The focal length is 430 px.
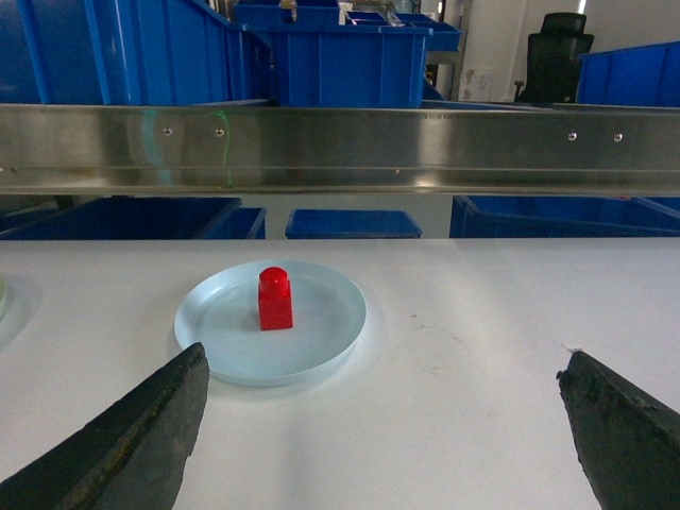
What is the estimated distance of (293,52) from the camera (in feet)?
2.96

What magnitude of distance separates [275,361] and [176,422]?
30.2cm

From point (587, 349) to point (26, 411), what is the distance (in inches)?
19.24

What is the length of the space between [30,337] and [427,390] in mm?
370

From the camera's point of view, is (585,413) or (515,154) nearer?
(585,413)

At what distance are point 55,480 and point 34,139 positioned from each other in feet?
1.77

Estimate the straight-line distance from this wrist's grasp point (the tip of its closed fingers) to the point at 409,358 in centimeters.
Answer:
29.9

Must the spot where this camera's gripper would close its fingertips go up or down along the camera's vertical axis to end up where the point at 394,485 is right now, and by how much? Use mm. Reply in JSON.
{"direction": "down", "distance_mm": 128}

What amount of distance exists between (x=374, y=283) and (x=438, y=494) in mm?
255

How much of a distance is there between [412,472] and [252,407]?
131mm

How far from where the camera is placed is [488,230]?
83.0cm

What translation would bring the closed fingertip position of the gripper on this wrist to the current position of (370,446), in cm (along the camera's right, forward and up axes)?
(0.8, 20.8, -11.2)

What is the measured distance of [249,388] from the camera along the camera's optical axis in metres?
0.35

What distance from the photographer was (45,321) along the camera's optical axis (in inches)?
16.49

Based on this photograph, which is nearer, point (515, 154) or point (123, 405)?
point (123, 405)

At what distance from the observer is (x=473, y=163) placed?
1.719 feet

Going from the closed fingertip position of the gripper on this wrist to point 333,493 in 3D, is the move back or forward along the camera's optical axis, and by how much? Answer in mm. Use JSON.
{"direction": "forward", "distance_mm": 176}

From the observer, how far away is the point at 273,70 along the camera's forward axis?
3.134 feet

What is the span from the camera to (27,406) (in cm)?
33.1

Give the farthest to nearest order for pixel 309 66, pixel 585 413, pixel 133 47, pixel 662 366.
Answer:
1. pixel 309 66
2. pixel 133 47
3. pixel 662 366
4. pixel 585 413

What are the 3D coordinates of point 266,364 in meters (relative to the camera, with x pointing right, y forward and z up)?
(-0.071, 0.373, -0.091)

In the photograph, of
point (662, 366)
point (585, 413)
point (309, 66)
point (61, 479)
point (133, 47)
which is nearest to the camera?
point (61, 479)

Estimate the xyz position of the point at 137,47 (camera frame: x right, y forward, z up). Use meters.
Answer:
(-0.231, 0.468, 0.237)

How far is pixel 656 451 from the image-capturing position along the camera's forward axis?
0.07 metres

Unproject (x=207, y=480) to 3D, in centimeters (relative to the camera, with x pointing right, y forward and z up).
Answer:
(-9.3, 28.3, -14.7)

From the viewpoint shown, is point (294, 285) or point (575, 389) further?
point (294, 285)

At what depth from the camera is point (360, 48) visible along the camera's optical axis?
904 millimetres
